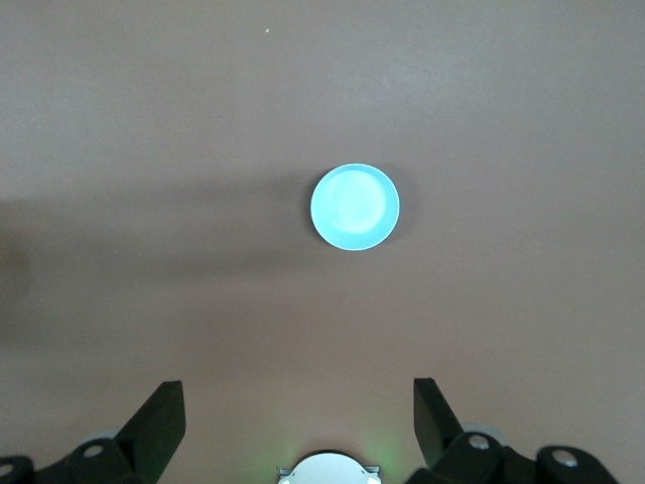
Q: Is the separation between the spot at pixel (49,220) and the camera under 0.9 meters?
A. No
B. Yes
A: B
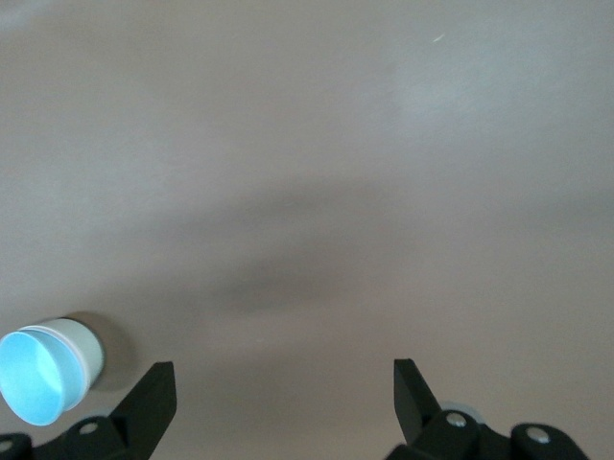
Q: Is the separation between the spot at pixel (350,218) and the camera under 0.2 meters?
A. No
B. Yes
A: A
